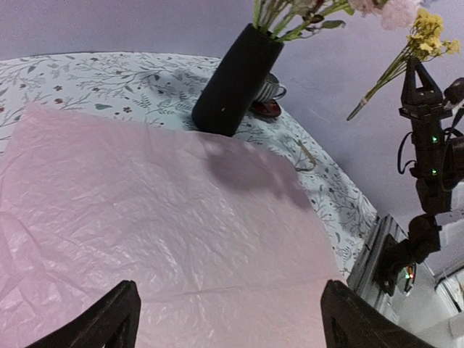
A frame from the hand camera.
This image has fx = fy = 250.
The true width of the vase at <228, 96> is 8.0 cm.
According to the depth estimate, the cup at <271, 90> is 61.0 cm from the camera.
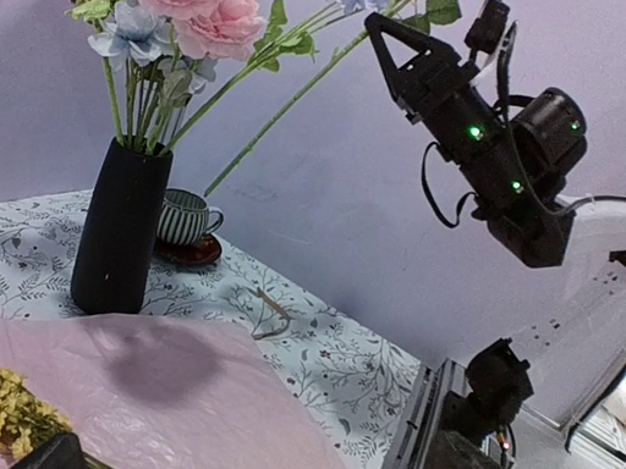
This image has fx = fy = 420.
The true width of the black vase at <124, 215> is 8.3 cm.
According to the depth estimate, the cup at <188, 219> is 66.5 cm from the camera.
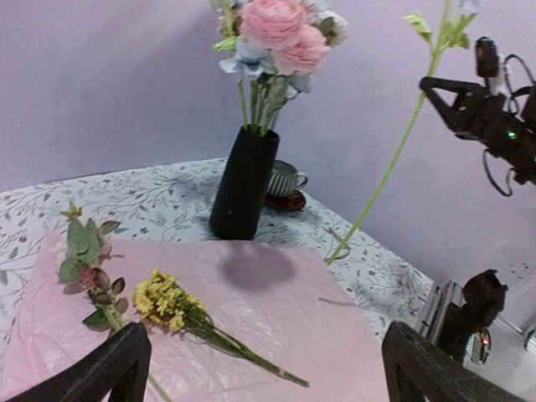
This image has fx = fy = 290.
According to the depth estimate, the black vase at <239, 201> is 50.1 cm from the camera.
